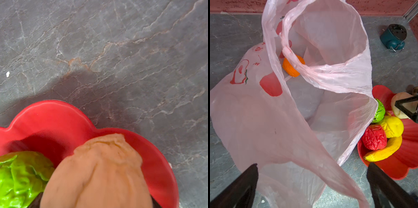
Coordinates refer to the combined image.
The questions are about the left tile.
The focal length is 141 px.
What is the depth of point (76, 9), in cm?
18.0
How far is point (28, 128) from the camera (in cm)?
14.3
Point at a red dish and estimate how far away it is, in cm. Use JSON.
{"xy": [45, 121], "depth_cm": 14.1}
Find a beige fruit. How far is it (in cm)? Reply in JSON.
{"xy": [97, 184], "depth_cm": 7.2}
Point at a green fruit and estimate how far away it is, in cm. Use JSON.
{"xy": [10, 186], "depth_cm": 11.6}
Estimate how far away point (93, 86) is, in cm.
17.2
